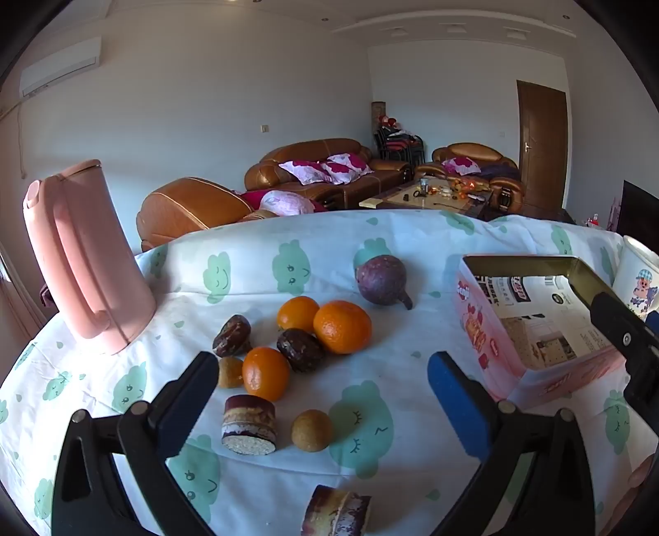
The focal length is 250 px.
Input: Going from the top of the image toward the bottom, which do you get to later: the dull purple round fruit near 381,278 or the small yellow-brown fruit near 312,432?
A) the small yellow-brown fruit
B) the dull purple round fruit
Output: A
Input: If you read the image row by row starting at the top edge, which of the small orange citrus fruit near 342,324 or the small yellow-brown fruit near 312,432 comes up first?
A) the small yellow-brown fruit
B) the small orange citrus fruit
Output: B
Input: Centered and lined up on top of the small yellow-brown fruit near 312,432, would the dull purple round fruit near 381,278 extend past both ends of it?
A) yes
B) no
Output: A
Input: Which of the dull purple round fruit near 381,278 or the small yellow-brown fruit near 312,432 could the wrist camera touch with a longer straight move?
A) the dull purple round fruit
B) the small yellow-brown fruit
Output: A
